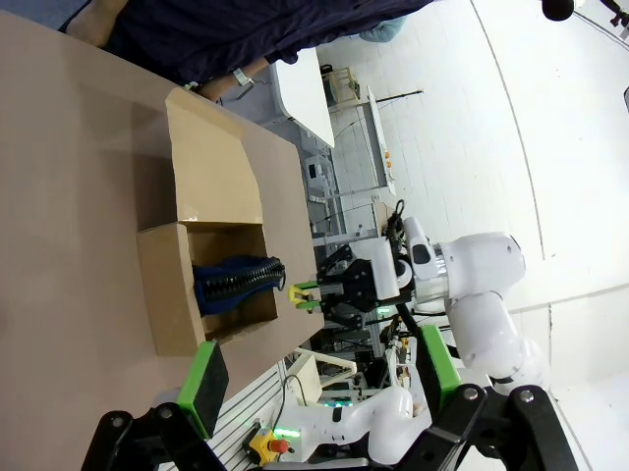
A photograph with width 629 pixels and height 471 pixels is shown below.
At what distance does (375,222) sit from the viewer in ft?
7.839

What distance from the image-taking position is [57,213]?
0.344 metres

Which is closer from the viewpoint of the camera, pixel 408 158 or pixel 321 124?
pixel 321 124

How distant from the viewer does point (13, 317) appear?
0.877 feet

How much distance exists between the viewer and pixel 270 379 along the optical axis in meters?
1.000

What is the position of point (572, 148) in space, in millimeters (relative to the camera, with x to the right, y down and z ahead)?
(3038, -1085, 3340)

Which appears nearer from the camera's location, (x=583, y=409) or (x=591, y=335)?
(x=583, y=409)

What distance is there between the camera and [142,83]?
498 mm

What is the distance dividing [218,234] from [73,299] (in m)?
0.343

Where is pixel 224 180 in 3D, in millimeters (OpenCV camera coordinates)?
(-150, -99, 564)

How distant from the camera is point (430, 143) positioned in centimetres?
398.7

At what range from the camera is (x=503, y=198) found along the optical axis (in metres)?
3.712

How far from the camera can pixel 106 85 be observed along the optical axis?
425mm

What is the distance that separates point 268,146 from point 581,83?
14.559 feet

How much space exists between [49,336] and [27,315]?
3.7 centimetres

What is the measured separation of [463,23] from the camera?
3728 millimetres

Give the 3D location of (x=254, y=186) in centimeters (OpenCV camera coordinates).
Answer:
(-11.6, -10.1, 65.8)

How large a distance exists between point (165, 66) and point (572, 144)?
4.390 metres

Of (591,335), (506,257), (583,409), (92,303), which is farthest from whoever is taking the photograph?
(591,335)

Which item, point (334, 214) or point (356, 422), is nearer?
point (356, 422)

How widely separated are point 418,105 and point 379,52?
3.051ft

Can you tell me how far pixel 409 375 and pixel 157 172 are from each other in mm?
2611

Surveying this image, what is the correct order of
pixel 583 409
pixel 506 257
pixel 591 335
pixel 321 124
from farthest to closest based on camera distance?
pixel 591 335 > pixel 583 409 > pixel 321 124 > pixel 506 257
